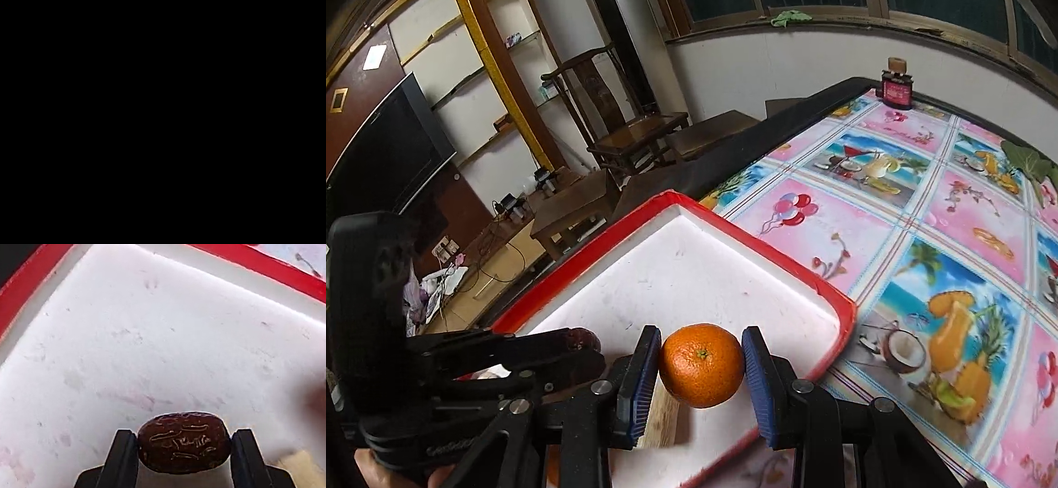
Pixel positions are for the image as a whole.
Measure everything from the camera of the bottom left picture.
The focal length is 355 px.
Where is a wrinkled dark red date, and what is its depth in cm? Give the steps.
Position in the image: (182, 444)
Opposite edges: (181, 412), (185, 475)
Size in the image = sqrt((185 - 181)^2 + (475 - 412)^2) = 63 px
Real size ≈ 2.2 cm
Distance = focal length * real size / size in the image = 355 * 2.2 / 63 = 12.4 cm
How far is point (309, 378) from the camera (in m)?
0.200
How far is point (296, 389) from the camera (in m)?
0.193
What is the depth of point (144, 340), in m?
0.186
